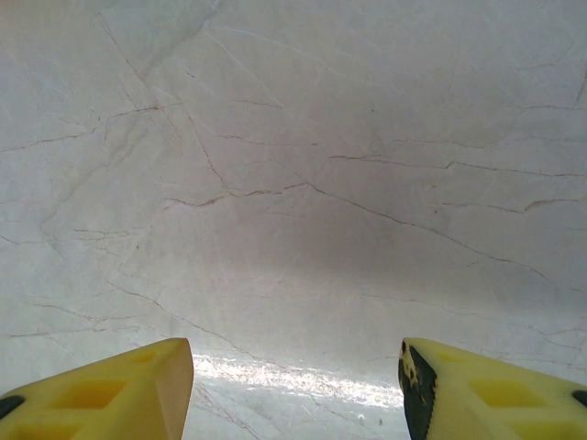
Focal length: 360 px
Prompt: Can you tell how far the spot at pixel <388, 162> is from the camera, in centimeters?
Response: The spot at pixel <388, 162> sits about 15.5 cm away.

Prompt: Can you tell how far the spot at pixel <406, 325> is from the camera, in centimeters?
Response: The spot at pixel <406, 325> sits about 15.4 cm away.

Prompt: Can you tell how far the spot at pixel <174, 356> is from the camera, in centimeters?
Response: The spot at pixel <174, 356> sits about 8.1 cm away.

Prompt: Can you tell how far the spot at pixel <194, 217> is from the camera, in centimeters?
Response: The spot at pixel <194, 217> sits about 17.1 cm away.

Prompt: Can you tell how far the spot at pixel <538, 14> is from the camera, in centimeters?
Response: The spot at pixel <538, 14> sits about 14.3 cm away.

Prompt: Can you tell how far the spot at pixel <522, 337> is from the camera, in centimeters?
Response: The spot at pixel <522, 337> sits about 14.6 cm away.

